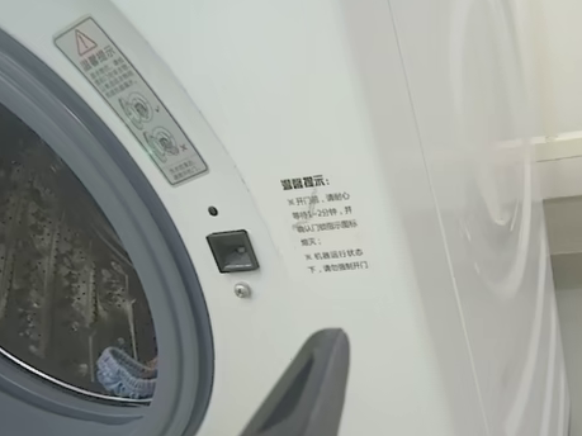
Looking through the camera, the spot at pixel (20, 61) is about 34 centimetres away.
Seen from the camera, the spot at pixel (552, 418) lies at a depth of 59 centimetres.
From the look of it, the spot at pixel (15, 223) is 78 centimetres from the camera.
distance from the spot at pixel (403, 23) to the spot at pixel (406, 340) is roughly 14 centimetres
The distance between the lens and the spot at pixel (406, 340) is 29 centimetres.
The z-distance from the camera to the spot at pixel (384, 70) is 26 centimetres.
The vector from the spot at pixel (384, 70) to the spot at pixel (552, 418) has a length of 48 centimetres.
